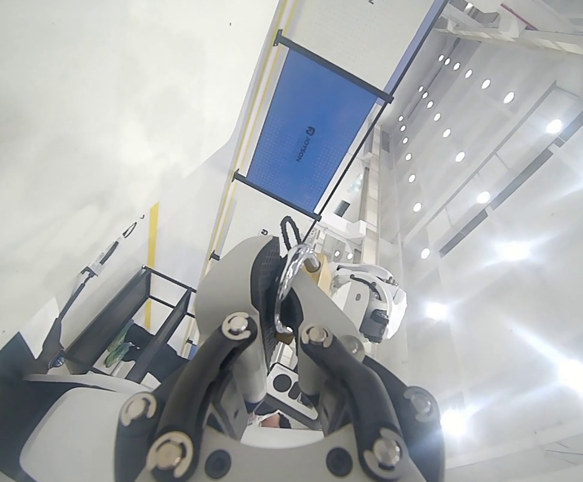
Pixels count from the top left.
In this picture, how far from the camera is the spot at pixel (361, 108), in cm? 279.9
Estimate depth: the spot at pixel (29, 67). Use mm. 155
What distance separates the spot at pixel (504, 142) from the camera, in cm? 641.0
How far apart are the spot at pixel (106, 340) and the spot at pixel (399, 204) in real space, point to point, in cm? 820.2
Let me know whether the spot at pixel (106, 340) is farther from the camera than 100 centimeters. yes
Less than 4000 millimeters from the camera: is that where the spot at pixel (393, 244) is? no
